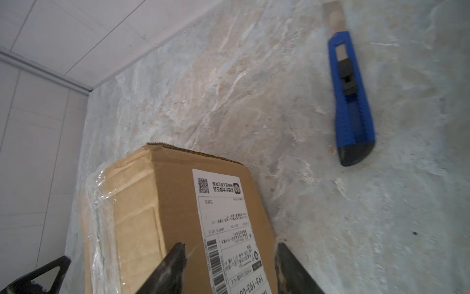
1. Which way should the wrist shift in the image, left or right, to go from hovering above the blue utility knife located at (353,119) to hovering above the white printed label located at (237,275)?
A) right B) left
B) left
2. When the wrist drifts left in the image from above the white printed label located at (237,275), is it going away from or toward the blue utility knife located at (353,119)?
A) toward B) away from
B) away from
